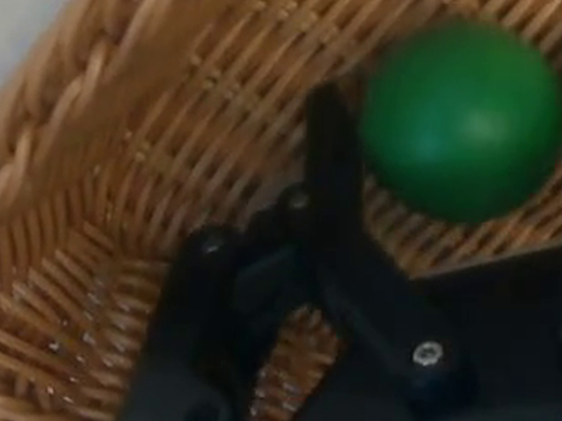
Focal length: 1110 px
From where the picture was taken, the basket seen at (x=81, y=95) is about 8.3 inches away.
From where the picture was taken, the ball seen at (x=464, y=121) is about 8.4 inches away.
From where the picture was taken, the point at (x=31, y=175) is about 8.9 inches away.
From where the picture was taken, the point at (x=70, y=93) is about 8.3 inches away.
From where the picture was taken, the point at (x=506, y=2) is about 9.9 inches away.
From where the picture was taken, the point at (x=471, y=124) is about 8.4 inches away.
